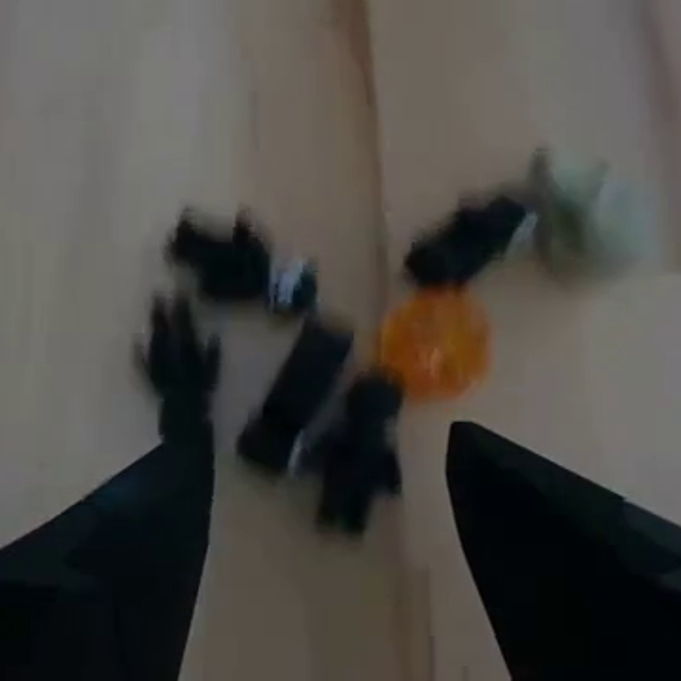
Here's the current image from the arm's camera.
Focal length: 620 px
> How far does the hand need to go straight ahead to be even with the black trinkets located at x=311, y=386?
I'd say 0.021 m.
